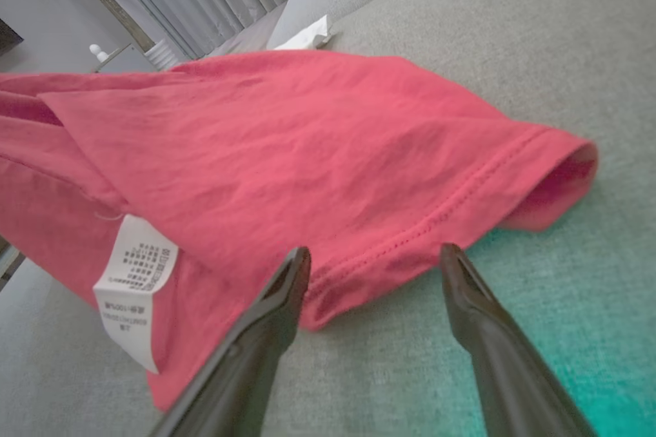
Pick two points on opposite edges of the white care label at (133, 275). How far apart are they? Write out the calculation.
Real size ≈ 5.5 cm
Endpoints: (122, 347), (143, 220)
Size in the image = √((143 − 122)² + (347 − 220)²) = 129 px
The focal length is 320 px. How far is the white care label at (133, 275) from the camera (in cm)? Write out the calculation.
Depth = focal length × real size / size in the image = 320 × 5.5 / 129 = 13.6 cm
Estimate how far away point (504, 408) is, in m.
0.061
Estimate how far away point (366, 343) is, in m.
0.111
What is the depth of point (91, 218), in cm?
15.5
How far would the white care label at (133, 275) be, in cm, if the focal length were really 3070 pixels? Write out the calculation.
Depth = focal length × real size / size in the image = 3070 × 5.5 / 129 = 130.9 cm
